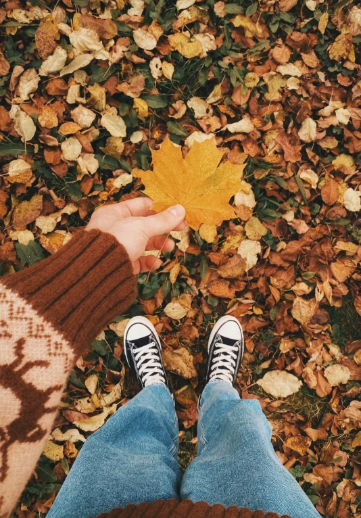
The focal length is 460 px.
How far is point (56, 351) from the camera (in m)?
0.654
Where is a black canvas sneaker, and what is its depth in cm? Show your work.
Position in the image: (144, 352)
Edge pixels: (134, 316), (153, 384)
Size in pixels = sqrt((153 - 134)^2 + (384 - 316)^2) = 71 px
Actual size ≈ 16.7 cm
Distance from the camera = focal length * actual size / size in pixels = 460 * 16.7 / 71 = 108.2 cm
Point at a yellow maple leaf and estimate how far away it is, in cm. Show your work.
Position in the image: (193, 181)
Edge pixels: (133, 172), (234, 193)
Size in pixels = sqrt((234 - 133)^2 + (193 - 172)^2) = 103 px
Actual size ≈ 16.8 cm
Distance from the camera = focal length * actual size / size in pixels = 460 * 16.8 / 103 = 75.0 cm
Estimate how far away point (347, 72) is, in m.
1.129
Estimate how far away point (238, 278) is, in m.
1.112
